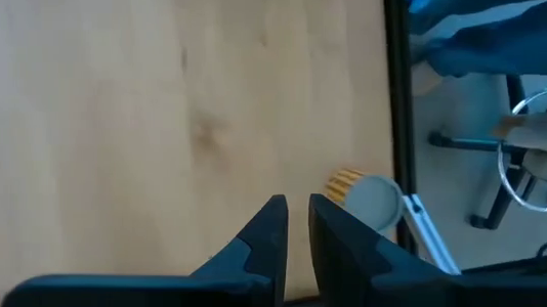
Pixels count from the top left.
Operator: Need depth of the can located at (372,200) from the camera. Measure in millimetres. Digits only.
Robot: 343
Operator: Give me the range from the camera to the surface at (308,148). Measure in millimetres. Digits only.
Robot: 386
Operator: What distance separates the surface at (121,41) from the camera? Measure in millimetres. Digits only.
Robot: 337
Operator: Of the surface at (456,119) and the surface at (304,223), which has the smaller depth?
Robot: surface at (304,223)
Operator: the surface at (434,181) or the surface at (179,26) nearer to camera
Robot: surface at (179,26)
